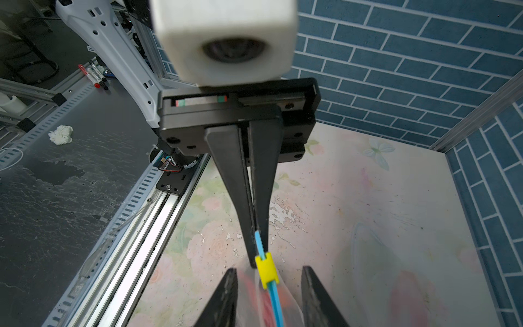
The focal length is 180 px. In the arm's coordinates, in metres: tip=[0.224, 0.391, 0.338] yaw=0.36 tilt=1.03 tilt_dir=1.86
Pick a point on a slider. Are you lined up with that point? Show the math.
Slider: at (267, 272)
Going straight down, the gripper lands at: (264, 276)
Gap right in the image ≈ 0.001 m
Gap up in the image ≈ 0.002 m
Image right, in the arm's axes = (cos(yaw), sin(yaw)) = (cos(0.36), sin(0.36)) = (0.936, 0.352)
Image up, in the arm's axes = (-sin(yaw), cos(yaw)) = (-0.352, 0.936)
Move = gap right * image right + gap up * image up = 0.001 * (0.936, 0.352) + 0.002 * (-0.352, 0.936) = (0.000, 0.002) m
New position = tip + move = (0.224, 0.391) + (0.000, 0.002) = (0.224, 0.393) m
Length of the move = sqrt(0.000^2 + 0.002^2) = 0.002 m
Lined up (within 0.02 m)? 0.002 < 0.02, so yes
